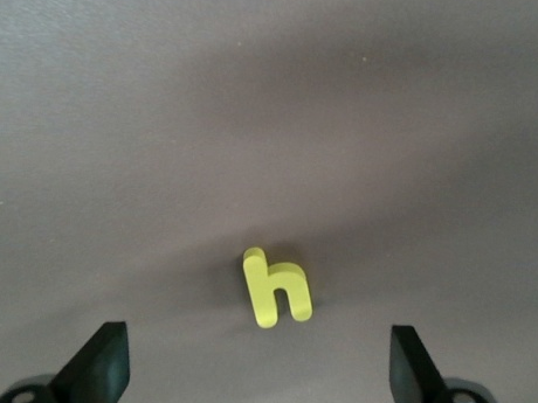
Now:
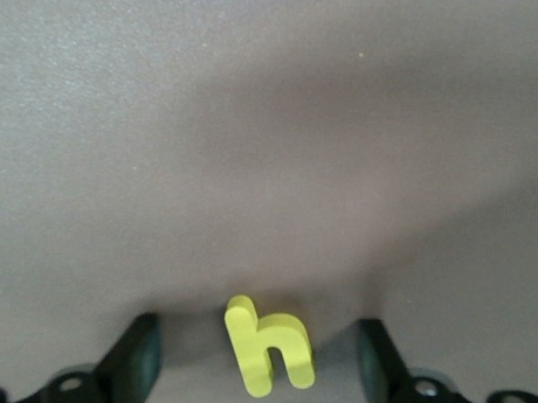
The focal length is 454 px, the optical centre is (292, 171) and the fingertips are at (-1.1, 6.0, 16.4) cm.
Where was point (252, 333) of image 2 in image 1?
[264, 277]
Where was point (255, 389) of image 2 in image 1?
[263, 321]
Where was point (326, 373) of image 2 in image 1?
[322, 308]
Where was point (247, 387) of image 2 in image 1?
[258, 318]
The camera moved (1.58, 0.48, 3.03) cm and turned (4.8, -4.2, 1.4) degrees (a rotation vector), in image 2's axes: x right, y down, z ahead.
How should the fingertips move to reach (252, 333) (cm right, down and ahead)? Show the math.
Same point in image 1: (264, 277)
Lens distortion: small
Corrected for the turn = (264, 277) rotated by (-4.8, 4.2, -1.4) degrees = (300, 318)
Parallax in x = 300 - 252 = 48 px
Pixels from centre = 300 - 292 = 8 px
Depth = (focal length * move right - pixels from centre * move ahead) / parallax = (454 * 1.58 - 8 * 3.03) / 48 = (717.32 - 24.24) / 48 = 693.08 / 48 = 14.4 cm
Right of the camera = (x - centre x) * depth / focal length = (252 - 292) * 14.4 / 454 = -1.3 cm
Down from the camera = (y - centre y) * depth / focal length = (333 - 171) * 14.4 / 454 = 5.1 cm
Offset = (right, down, depth) - fingertips = (-1.3, 5.1, 14.4) - (-1.1, 6.0, 16.4) = (-0.2, -0.9, -2.0) cm
Between the fingers? maybe
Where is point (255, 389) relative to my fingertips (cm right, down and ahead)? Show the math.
Same point in image 1: (263, 321)
Lens distortion: small
Corrected for the turn = (263, 321) rotated by (-4.8, 4.2, -1.4) degrees = (300, 364)
Parallax in x = 300 - 255 = 45 px
Pixels from centre = 300 - 292 = 8 px
Depth = (focal length * move right - pixels from centre * move ahead) / parallax = (454 * 1.58 - 8 * 3.03) / 45 = (717.32 - 24.24) / 45 = 693.08 / 45 = 15.4 cm
Right of the camera = (x - centre x) * depth / focal length = (255 - 292) * 15.4 / 454 = -1.3 cm
Down from the camera = (y - centre y) * depth / focal length = (389 - 171) * 15.4 / 454 = 7.4 cm
Offset = (right, down, depth) - fingertips = (-1.3, 7.4, 15.4) - (-1.1, 6.0, 16.4) = (-0.2, 1.4, -1.0) cm
Between the fingers? maybe
